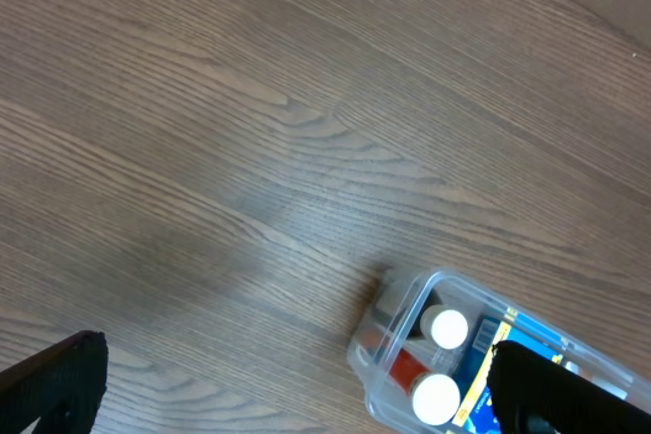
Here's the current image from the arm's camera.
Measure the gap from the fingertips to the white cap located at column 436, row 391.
The white cap located at column 436, row 391 is 22.0 centimetres away.

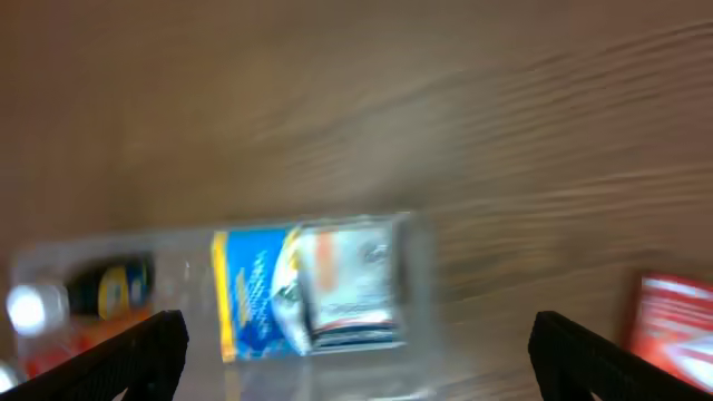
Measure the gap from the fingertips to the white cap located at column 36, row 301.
The white cap located at column 36, row 301 is 29.6 centimetres away.

